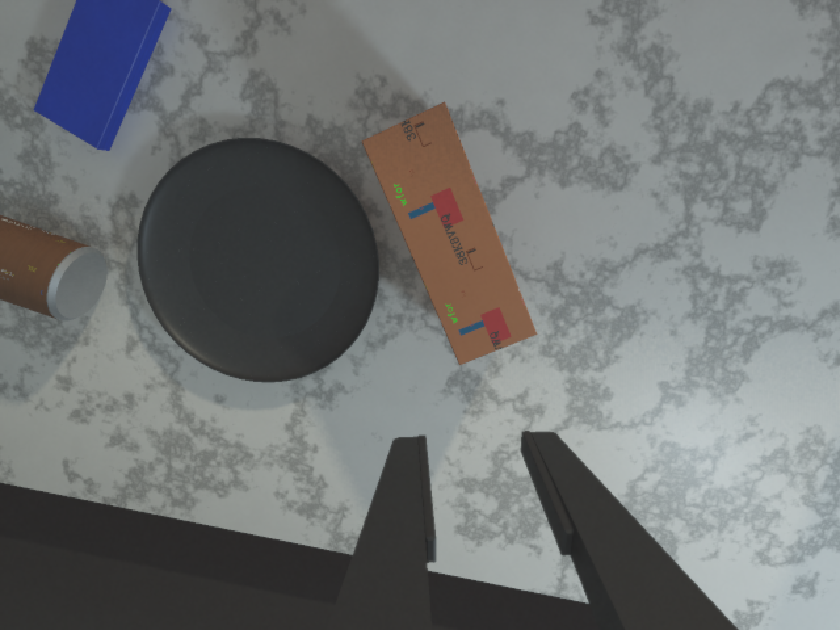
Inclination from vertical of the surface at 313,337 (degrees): 73°
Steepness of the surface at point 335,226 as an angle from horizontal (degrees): 15°
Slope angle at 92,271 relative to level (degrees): 90°
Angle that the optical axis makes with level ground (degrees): 77°
